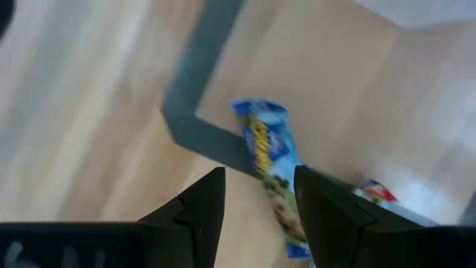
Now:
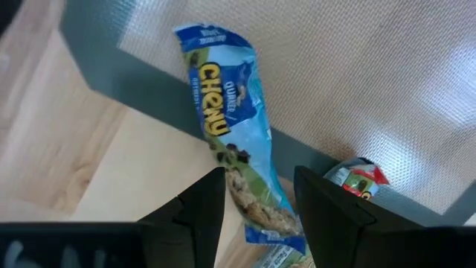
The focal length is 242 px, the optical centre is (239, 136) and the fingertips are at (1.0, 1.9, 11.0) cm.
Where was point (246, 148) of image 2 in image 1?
[286, 177]
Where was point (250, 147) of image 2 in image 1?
[289, 176]
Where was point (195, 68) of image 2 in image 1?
[248, 126]
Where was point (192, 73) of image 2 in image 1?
[245, 129]
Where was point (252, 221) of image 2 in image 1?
[293, 237]
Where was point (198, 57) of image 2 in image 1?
[249, 119]
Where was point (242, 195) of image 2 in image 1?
[285, 214]
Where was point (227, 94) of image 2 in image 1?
[273, 142]
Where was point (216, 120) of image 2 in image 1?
[263, 158]
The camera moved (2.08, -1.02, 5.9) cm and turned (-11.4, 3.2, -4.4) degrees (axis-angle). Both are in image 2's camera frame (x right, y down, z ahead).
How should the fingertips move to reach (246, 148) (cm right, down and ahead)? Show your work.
Match in image 1: (286, 177)
Lens distortion: small
Without the rotation = (286, 177) rotated by (11.4, -3.2, 4.4) degrees = (270, 131)
Shift in x = 270 - 246 = 24 px
Pixels from centre = 270 - 239 = 31 px
Depth = (focal length * move right - pixels from centre * move ahead) / shift = (242 * 2.08 - 31 * 5.9) / 24 = (503.36 - 182.9) / 24 = 320.46 / 24 = 13.4 cm
Right of the camera = (x - centre x) * depth / focal length = (246 - 239) * 13.4 / 242 = 0.4 cm
Down from the camera = (y - centre y) * depth / focal length = (148 - 136) * 13.4 / 242 = 0.7 cm
Offset = (right, down, depth) - fingertips = (0.4, 0.7, 13.4) - (1.0, 1.9, 11.0) = (-0.6, -1.2, 2.4) cm
Between the fingers? no
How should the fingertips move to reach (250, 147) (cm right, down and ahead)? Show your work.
Match in image 1: (289, 176)
Lens distortion: small
Without the rotation = (289, 176) rotated by (11.4, -3.2, 4.4) degrees = (273, 130)
Shift in x = 273 - 250 = 23 px
Pixels from centre = 273 - 239 = 34 px
Depth = (focal length * move right - pixels from centre * move ahead) / shift = (242 * 2.08 - 34 * 5.9) / 23 = (503.36 - 200.6) / 23 = 302.76 / 23 = 13.2 cm
Right of the camera = (x - centre x) * depth / focal length = (250 - 239) * 13.2 / 242 = 0.6 cm
Down from the camera = (y - centre y) * depth / focal length = (147 - 136) * 13.2 / 242 = 0.6 cm
Offset = (right, down, depth) - fingertips = (0.6, 0.6, 13.2) - (1.0, 1.9, 11.0) = (-0.4, -1.3, 2.2) cm
Between the fingers? no
